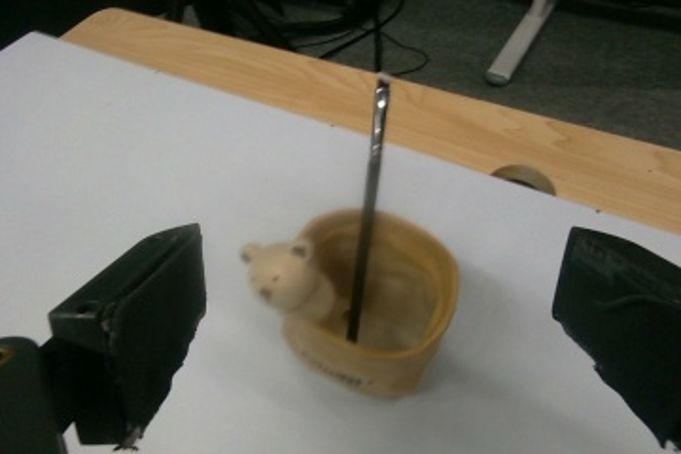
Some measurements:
Does the tiny white bear fit in 1 cm of space side to side? Return JSON. -> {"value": false}
